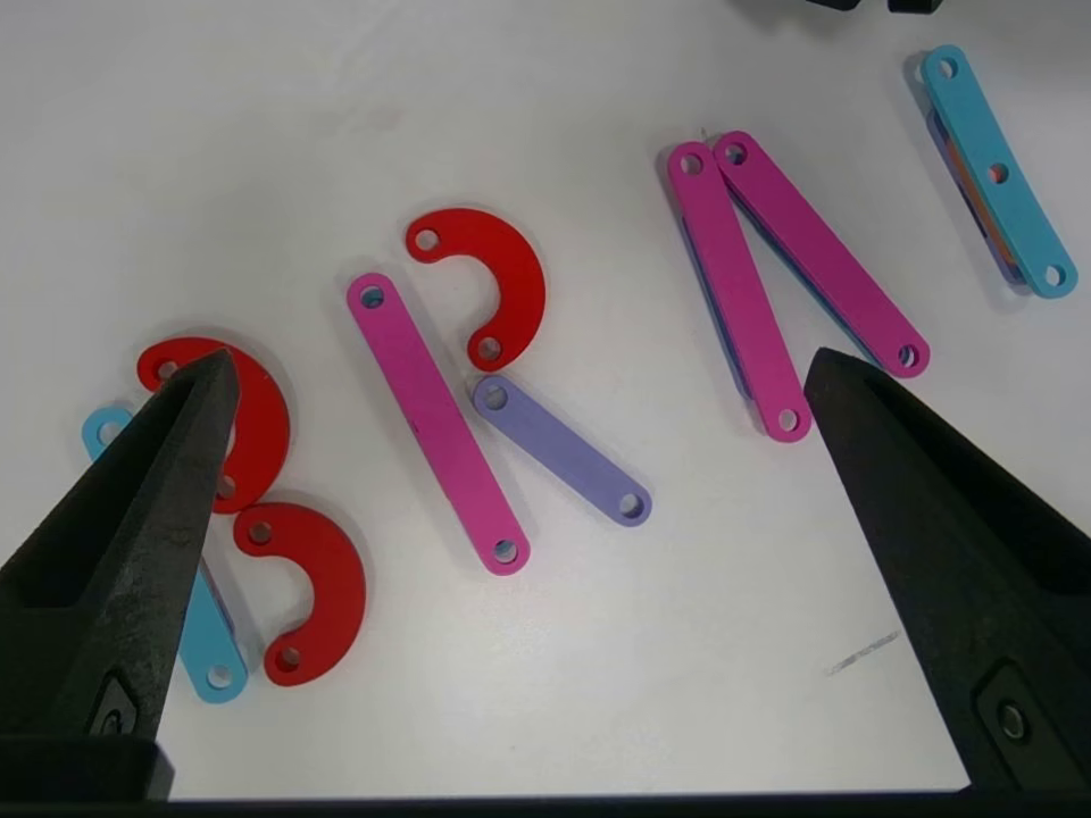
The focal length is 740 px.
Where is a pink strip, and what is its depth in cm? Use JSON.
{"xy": [374, 302], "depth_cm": 29.3}
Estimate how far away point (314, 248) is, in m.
0.296
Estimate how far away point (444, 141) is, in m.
0.302
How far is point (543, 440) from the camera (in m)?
0.296
